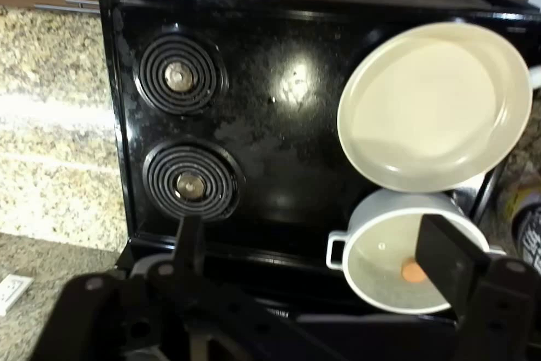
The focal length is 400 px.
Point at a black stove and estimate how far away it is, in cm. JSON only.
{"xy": [280, 160], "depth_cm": 81.7}
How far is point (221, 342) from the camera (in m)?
0.086
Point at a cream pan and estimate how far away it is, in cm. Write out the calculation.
Location: (427, 110)
Endpoints: (393, 37), (511, 150)
Apparent span = sqrt((511 - 393)^2 + (150 - 37)^2) = 163 px
Actual span ≈ 26.8 cm
Distance = focal length * actual span / apparent span = 400 * 26.8 / 163 = 65.8 cm
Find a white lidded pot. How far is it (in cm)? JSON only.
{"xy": [379, 258], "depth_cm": 78.8}
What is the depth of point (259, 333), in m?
0.084
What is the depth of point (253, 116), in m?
0.780
